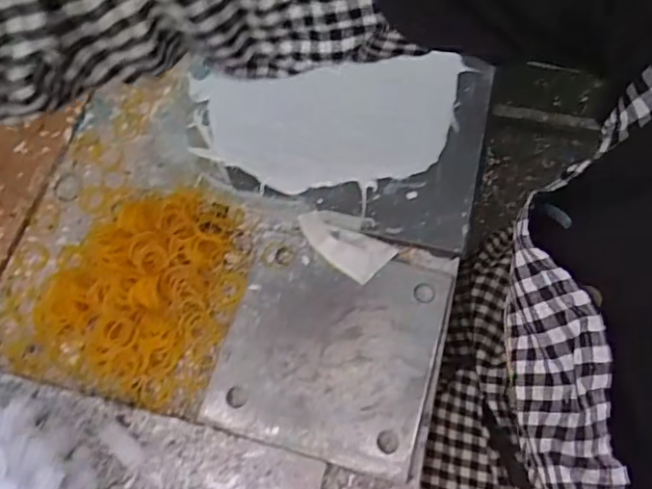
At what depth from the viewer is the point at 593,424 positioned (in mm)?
277

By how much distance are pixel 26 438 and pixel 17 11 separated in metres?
0.354

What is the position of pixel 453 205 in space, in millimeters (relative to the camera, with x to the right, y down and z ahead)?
(130, -40, 580)

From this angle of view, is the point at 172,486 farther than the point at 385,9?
Yes

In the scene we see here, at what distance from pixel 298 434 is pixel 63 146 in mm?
405

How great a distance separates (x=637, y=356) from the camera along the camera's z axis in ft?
0.885

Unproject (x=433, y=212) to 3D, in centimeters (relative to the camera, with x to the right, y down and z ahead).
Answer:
(11.0, -3.3, 57.7)

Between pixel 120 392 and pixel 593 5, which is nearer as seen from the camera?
pixel 593 5

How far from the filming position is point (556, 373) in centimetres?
32.5

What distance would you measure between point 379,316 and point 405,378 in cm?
6.2

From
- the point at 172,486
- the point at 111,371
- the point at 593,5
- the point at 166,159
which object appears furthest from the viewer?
the point at 166,159

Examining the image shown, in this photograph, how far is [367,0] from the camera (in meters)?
0.258

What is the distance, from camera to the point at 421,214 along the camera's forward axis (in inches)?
22.75

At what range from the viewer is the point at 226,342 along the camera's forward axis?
0.545 metres

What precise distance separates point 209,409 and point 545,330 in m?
0.319

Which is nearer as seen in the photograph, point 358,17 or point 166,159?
point 358,17

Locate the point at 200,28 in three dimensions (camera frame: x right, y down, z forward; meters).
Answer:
(-0.057, -0.099, 0.266)

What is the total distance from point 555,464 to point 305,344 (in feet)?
0.919

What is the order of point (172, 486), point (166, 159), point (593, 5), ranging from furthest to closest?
point (166, 159) → point (172, 486) → point (593, 5)

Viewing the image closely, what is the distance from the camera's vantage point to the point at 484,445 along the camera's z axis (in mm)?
556

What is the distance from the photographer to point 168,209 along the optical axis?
0.584 metres

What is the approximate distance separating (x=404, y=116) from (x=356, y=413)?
0.320m

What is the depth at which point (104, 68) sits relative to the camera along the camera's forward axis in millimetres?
279
